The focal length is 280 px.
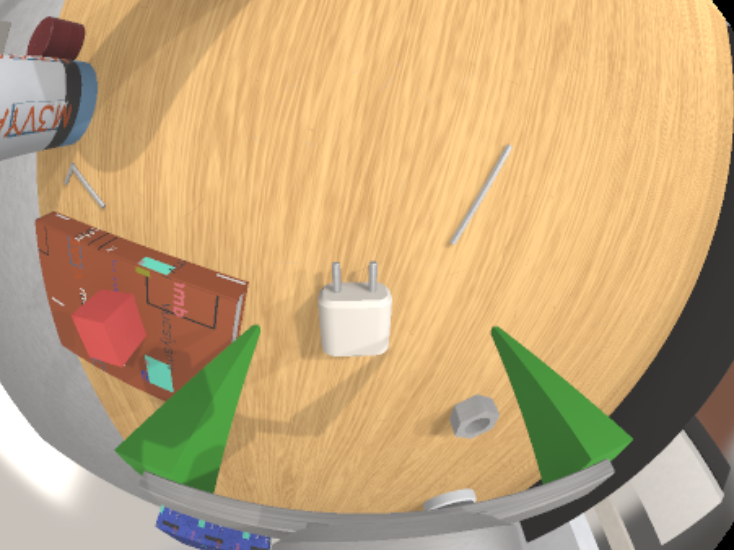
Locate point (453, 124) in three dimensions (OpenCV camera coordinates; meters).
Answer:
(0.045, -0.077, 0.126)

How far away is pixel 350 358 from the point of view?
0.188 m

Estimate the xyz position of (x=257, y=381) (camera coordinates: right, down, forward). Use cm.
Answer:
(-8.3, 8.2, 19.4)

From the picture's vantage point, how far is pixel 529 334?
0.637ft

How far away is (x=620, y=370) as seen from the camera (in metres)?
0.249

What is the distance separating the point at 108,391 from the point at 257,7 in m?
0.377

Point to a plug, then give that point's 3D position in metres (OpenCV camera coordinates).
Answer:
(355,316), at (-0.006, 0.021, 0.142)

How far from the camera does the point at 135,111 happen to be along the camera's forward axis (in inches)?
4.05

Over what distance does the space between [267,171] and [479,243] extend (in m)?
0.124

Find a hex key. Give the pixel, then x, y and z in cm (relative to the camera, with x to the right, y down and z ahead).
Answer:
[83, 183], at (-18.7, -6.2, 11.1)

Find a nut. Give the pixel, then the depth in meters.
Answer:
(471, 412), 0.208 meters

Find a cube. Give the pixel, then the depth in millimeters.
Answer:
(109,326), 107 millimeters

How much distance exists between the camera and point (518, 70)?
112 mm

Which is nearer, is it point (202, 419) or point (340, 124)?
point (202, 419)

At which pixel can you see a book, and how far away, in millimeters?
(160, 290), 131 millimeters

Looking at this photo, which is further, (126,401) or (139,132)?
(126,401)

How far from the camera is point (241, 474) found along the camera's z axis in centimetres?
27.5

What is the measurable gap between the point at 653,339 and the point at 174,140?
538 millimetres

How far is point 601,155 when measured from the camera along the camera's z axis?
0.439 feet

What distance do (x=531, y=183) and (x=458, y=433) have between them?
208 millimetres

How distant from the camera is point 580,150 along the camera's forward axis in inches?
5.23

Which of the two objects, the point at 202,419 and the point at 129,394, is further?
the point at 129,394
